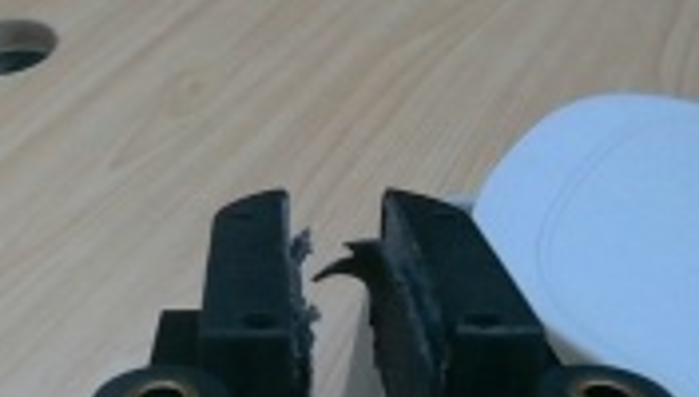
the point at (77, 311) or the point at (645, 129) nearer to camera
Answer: The point at (645, 129) is nearer the lens.
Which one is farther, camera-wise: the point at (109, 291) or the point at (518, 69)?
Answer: the point at (518, 69)
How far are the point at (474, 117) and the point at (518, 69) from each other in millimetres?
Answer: 45 mm or so.
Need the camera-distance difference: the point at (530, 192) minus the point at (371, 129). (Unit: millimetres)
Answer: Roughly -204 mm.
